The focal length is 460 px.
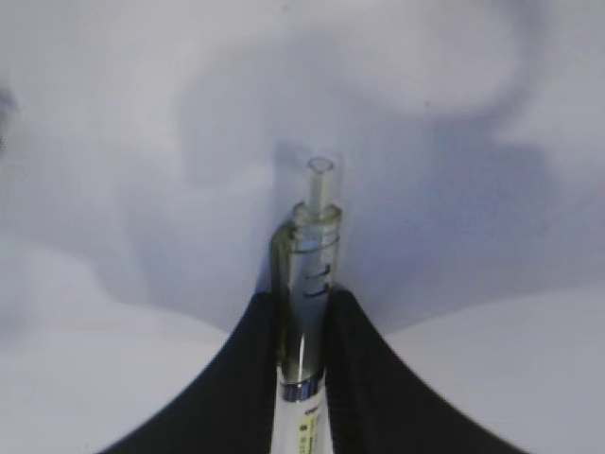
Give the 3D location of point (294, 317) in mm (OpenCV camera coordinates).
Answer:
(-2, 25, 106)

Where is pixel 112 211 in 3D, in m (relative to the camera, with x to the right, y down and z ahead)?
(-0.045, 0.001, 0.108)

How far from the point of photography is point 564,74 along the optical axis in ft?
0.290

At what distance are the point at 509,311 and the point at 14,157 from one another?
0.120 m

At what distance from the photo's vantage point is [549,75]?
8.9 centimetres

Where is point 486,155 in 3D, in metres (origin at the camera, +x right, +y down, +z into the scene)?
(0.038, -0.011, 0.097)

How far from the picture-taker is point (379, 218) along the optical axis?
0.344 feet

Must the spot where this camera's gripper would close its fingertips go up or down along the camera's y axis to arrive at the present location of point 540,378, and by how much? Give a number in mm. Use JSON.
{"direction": "down", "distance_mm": 20}

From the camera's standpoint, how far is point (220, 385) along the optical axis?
77 mm

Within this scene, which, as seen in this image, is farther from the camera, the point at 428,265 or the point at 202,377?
the point at 428,265

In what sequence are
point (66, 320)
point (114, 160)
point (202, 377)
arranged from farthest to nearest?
point (66, 320) → point (114, 160) → point (202, 377)

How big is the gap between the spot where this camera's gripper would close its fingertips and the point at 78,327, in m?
0.060

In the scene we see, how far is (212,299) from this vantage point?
0.118 m

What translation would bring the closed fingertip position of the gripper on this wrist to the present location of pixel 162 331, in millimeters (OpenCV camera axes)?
(-37, 7, 3)

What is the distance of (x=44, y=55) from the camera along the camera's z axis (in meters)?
0.092

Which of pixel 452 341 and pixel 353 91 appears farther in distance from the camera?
pixel 452 341

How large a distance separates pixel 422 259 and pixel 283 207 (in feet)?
0.115

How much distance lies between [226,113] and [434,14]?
44mm

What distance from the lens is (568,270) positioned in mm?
108

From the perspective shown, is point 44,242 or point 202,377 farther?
point 44,242

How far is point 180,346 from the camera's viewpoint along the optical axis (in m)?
0.126

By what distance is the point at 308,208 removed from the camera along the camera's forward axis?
0.321 feet

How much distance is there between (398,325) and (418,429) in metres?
0.055

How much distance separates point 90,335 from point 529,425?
4.92 inches

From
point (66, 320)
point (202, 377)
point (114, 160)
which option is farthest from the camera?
point (66, 320)

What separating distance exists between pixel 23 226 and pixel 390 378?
91 mm

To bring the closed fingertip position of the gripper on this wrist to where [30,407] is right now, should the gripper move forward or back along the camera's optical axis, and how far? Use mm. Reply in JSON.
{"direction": "forward", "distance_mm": 20}
